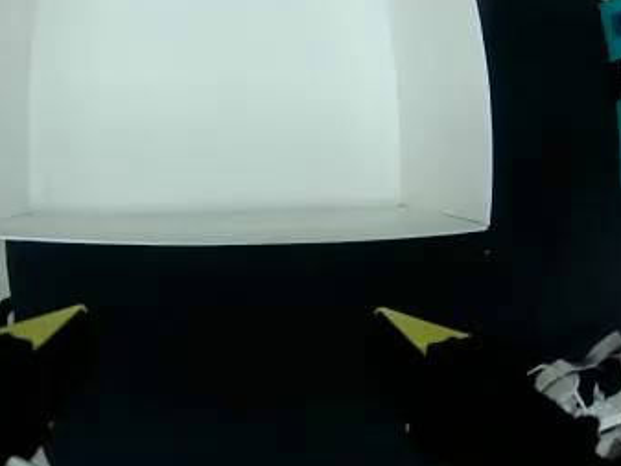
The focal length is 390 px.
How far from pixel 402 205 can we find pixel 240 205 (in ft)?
0.51

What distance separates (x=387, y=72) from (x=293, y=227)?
7.68 inches

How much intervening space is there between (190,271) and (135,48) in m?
0.22

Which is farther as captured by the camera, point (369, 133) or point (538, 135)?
point (538, 135)

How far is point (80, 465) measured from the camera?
361 mm

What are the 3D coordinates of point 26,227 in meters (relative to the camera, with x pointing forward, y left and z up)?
(0.221, 0.198, -0.002)

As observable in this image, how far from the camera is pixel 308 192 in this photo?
354 mm

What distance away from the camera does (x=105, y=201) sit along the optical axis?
31.8cm

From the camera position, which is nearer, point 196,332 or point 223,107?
point 223,107

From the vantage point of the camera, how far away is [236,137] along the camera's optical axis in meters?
0.33

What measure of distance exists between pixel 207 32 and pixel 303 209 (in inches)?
7.33

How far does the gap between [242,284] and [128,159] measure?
0.515ft

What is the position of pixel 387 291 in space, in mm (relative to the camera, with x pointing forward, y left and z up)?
(390, -80, -60)

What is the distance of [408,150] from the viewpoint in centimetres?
35.2

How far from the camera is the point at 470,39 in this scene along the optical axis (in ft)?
0.75

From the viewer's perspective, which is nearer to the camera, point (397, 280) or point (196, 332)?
point (196, 332)

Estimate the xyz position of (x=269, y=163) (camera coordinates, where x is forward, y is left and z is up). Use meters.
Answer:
(0.343, 0.036, 0.063)

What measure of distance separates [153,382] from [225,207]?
199 millimetres

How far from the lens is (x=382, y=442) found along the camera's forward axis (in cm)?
42.6

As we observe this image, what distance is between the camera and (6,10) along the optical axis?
0.22 m

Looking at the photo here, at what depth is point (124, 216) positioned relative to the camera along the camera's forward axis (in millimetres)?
303
